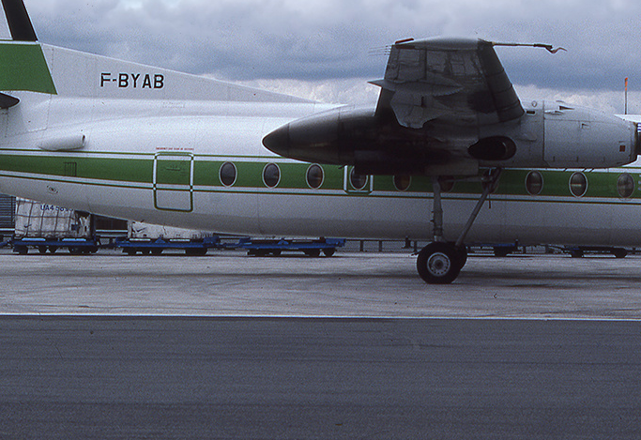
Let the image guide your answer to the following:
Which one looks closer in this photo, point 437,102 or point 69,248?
point 437,102

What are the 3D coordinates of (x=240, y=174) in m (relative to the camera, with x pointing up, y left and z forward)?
(1.00, 1.74, 19.14)

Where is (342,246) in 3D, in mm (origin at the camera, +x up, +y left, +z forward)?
(-1111, -945, 36956)

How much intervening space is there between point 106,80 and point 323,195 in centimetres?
592

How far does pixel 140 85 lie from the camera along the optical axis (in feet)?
67.2

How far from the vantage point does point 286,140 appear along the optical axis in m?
17.5

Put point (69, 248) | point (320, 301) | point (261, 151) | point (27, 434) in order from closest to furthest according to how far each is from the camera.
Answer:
point (27, 434)
point (320, 301)
point (261, 151)
point (69, 248)

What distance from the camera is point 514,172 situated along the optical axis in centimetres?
1828

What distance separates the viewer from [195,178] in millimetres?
19255

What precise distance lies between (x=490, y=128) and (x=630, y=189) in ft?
12.0

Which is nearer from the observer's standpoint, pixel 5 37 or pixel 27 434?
pixel 27 434

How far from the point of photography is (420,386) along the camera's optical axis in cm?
778

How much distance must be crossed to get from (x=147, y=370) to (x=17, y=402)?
1.48m

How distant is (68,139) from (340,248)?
20865 mm

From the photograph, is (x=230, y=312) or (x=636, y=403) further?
(x=230, y=312)

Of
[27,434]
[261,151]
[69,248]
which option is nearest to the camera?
[27,434]

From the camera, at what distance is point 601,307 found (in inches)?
533

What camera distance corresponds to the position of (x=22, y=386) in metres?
7.93

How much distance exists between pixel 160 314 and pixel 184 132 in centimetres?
770

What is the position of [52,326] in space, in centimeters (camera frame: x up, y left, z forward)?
(-134, 340, 1149)

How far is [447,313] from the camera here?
42.0 feet

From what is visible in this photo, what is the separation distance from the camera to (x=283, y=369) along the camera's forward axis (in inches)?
338

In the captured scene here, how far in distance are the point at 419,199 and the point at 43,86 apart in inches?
354
